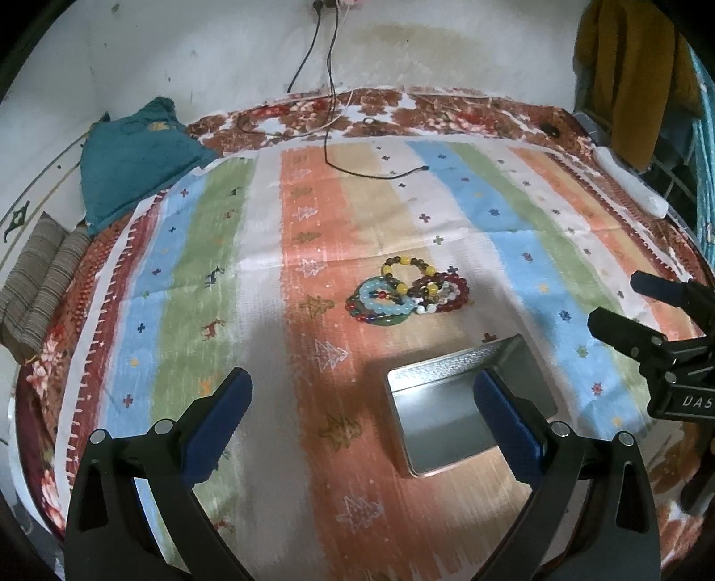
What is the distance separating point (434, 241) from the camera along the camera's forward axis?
1.302 ft

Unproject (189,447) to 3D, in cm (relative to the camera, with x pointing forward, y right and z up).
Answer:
(6.0, -5.1, -4.5)

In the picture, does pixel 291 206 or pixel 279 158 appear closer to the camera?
pixel 291 206

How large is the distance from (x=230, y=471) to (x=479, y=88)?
1.325 meters

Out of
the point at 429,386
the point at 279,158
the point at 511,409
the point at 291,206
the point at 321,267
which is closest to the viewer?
the point at 511,409

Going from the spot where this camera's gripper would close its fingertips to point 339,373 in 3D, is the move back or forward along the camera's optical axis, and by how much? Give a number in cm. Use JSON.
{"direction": "forward", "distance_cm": 14.1}

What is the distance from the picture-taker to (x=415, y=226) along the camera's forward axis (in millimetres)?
417

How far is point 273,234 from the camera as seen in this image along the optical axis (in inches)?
15.91

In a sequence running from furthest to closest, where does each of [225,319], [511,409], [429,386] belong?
[225,319] → [429,386] → [511,409]

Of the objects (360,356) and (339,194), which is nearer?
(360,356)

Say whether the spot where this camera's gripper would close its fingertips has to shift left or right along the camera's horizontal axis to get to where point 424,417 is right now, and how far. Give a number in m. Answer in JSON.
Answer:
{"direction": "right", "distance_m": 0.061}

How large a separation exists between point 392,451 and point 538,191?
629 millimetres

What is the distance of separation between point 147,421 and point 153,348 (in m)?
0.101

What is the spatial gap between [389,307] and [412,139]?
1.835ft

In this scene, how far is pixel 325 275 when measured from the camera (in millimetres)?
356

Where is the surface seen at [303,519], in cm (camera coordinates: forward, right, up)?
(17.6, -5.1, -19.4)

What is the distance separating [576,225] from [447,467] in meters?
0.570

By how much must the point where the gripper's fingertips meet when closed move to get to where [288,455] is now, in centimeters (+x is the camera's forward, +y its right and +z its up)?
(8.4, -6.7, -11.2)

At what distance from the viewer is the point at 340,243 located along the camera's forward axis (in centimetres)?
39.4

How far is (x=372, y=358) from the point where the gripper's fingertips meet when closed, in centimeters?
16.0

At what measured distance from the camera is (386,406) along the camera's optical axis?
0.833 ft

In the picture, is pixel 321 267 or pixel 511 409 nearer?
pixel 511 409

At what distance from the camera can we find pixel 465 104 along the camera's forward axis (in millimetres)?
772

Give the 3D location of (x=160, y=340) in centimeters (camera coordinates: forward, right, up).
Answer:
(29.1, -27.0, -6.0)

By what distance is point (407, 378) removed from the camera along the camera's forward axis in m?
0.238

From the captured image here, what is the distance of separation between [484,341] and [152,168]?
0.821 m

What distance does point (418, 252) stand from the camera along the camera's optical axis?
38.5 cm
